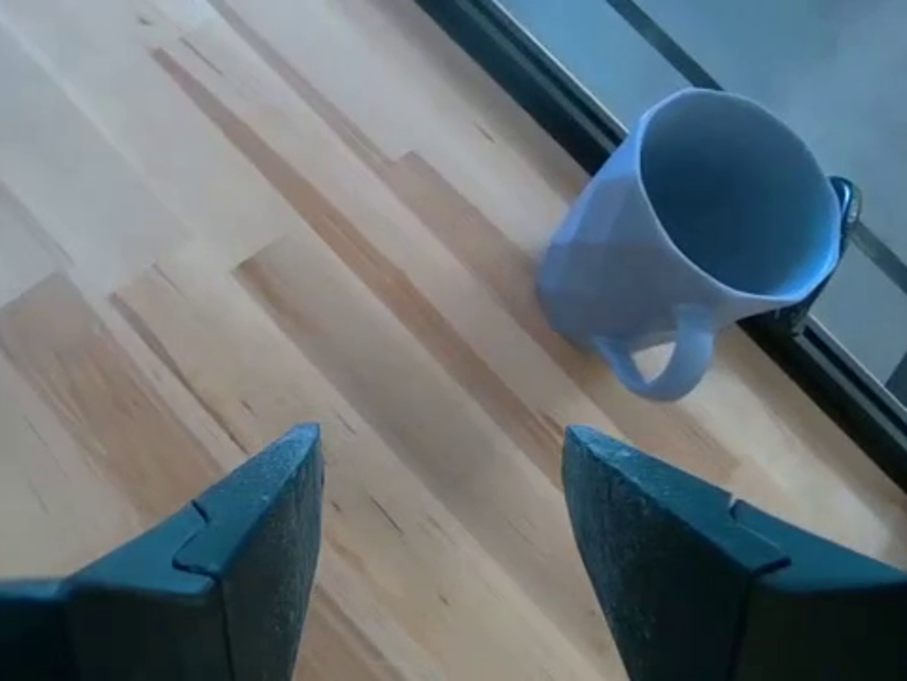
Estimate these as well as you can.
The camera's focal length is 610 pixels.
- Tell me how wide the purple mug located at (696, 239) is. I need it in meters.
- Around 0.079 m.
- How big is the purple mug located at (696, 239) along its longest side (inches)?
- Around 4.5 in.
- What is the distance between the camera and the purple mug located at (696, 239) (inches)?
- Around 10.9 in.
